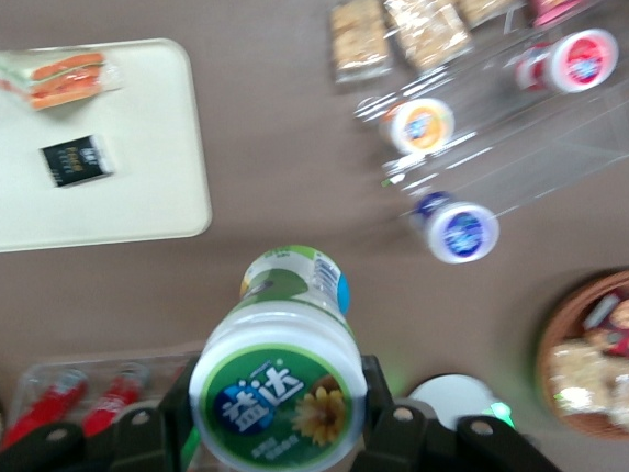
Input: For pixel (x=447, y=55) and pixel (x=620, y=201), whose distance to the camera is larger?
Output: Pixel (x=620, y=201)
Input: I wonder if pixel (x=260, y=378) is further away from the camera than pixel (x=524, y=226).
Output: No
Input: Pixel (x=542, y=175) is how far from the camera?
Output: 23.7 inches
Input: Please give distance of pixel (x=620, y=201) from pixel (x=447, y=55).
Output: 13.9 inches
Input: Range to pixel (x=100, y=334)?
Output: 25.8 inches
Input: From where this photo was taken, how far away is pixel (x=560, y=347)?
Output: 25.0 inches
